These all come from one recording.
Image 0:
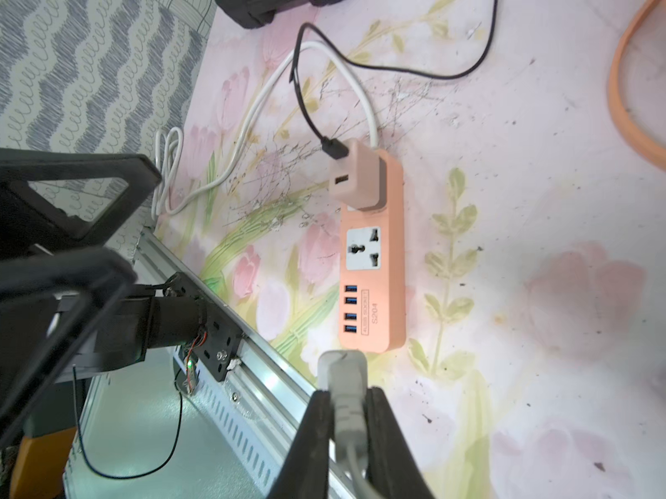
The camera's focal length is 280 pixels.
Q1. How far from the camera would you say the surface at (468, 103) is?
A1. 9.0 in

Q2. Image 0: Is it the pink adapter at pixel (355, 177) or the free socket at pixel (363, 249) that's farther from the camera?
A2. the free socket

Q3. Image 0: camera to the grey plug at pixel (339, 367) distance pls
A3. 4.0 in

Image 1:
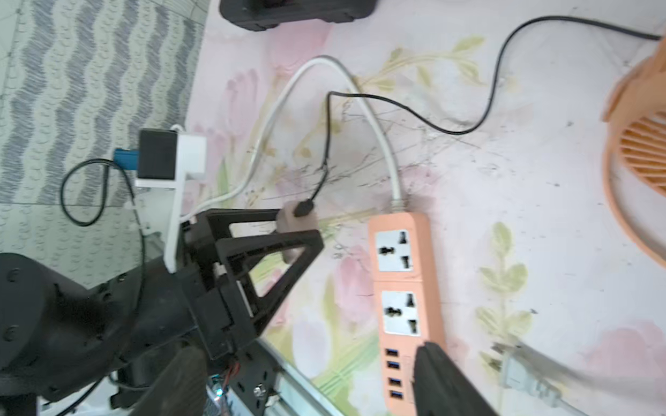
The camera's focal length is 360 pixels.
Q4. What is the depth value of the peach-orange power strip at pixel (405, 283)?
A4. 13.2 in

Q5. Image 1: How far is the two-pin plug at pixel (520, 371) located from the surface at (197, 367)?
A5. 10.7 in

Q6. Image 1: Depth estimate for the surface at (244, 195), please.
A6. 20.5 in

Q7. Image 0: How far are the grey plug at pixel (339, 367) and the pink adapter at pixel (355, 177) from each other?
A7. 5.1 in

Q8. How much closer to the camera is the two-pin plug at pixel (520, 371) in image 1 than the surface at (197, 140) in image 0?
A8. 8.8 in

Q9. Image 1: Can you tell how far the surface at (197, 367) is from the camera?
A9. 3.7 in

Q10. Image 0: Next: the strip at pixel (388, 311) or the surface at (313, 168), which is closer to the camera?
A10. the strip at pixel (388, 311)

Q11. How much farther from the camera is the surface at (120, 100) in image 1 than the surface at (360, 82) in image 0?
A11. 11.1 in

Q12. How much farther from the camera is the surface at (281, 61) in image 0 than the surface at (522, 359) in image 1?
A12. 3.7 in

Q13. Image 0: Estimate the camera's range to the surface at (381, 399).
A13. 3.4 in

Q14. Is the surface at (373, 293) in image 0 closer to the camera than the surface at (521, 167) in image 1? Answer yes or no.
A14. yes

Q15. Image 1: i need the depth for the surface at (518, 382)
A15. 11.6 in

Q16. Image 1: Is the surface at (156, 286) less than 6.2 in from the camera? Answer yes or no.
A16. no

